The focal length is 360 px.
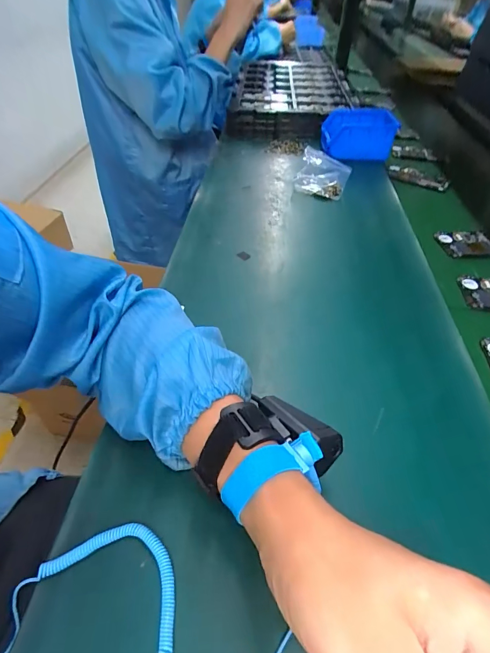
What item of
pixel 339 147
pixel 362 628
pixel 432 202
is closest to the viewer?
pixel 362 628

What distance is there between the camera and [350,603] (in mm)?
149

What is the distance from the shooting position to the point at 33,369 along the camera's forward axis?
0.28 m

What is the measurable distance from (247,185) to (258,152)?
173mm

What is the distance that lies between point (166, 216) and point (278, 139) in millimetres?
391

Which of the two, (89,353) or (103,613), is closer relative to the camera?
(103,613)

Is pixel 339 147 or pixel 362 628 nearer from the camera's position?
pixel 362 628

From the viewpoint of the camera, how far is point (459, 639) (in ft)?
0.45

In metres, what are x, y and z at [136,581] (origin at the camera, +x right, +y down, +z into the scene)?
(-0.074, 0.174, 0.244)

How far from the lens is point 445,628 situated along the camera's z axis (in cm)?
13.8

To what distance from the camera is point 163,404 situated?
246mm

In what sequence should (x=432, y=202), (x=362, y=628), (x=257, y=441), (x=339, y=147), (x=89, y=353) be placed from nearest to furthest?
(x=362, y=628) < (x=257, y=441) < (x=89, y=353) < (x=432, y=202) < (x=339, y=147)

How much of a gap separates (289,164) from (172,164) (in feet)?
1.28

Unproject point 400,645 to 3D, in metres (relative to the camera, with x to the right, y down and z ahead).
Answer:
(0.060, 0.123, 0.139)

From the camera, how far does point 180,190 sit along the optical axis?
993mm

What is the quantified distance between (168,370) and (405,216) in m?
0.49

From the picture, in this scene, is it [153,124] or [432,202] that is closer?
[432,202]

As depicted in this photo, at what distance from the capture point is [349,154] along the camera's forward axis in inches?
30.07

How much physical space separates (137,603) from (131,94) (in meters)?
0.89

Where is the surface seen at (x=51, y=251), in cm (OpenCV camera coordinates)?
(-14.1, -5.5, 26.1)

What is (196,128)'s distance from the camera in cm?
83.3

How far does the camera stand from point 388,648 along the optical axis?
13.9 centimetres
